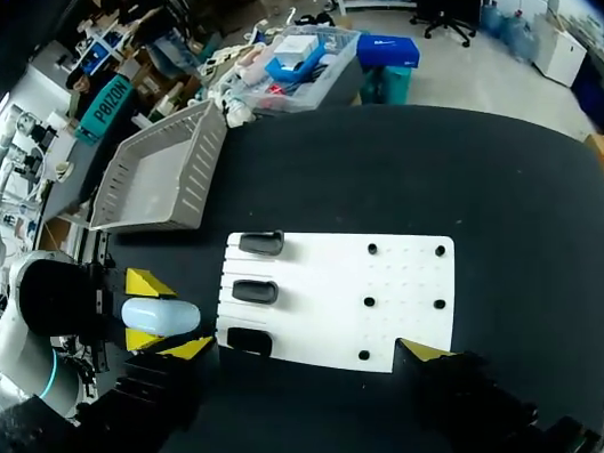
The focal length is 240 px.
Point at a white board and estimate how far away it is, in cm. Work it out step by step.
Position in the image: (320, 323)
Edges: (333, 366), (338, 234)
Size in the image = √((338 − 333)² + (366 − 234)²) = 132 px
Physical size ≈ 15.7 cm
Distance from the camera = focal length × physical size / size in the image = 240 × 15.7 / 132 = 28.5 cm
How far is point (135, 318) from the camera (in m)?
0.12
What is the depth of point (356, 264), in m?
0.27
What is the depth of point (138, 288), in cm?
13.9
